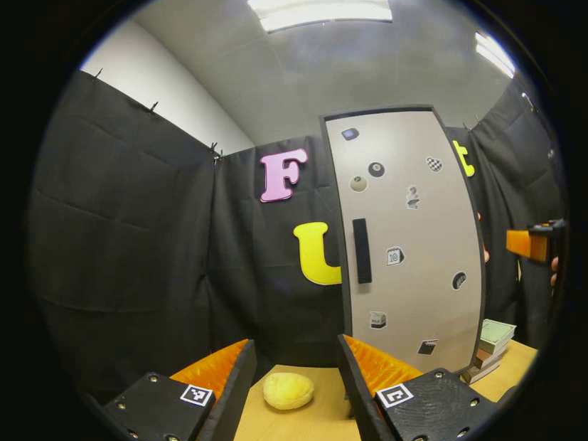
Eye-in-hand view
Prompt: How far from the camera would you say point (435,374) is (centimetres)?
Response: 6.8 cm.

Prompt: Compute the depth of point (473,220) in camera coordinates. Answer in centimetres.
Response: 33.0 cm.

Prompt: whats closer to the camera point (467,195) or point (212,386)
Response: Point (212,386).

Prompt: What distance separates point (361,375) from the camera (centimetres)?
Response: 8.7 cm.

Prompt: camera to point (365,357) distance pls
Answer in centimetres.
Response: 10.6 cm.

